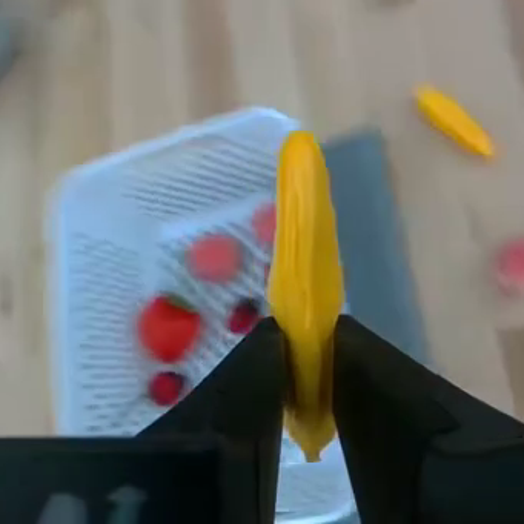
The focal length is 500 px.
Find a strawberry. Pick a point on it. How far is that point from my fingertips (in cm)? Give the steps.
Where the fingertips would meet: pixel (303, 339), depth ≈ 11.0 cm
Strawberry: pixel (168, 317), depth ≈ 29.6 cm
Forward = object depth − fingertip depth = 29.6 − 11.0 = 18.6 cm
Right of the fingertips ≈ -6.3 cm
Down from the fingertips ≈ 2.0 cm
Straight-line distance = √(forward² + right² + down²) = √(18.6² + (-6.3)² + 2.0²) = 19.7 cm
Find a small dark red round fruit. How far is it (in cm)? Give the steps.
Pixel: (168, 383)
Opposite edges: (153, 401), (180, 373)
Size in pixels = √((180 − 153)² + (401 − 373)²) = 39 px
Physical size ≈ 2.3 cm
Depth = focal length × physical size / size in pixels = 500 × 2.3 / 39 = 29.5 cm
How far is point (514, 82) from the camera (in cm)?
29.3
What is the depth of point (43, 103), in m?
0.421
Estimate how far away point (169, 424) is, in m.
0.062
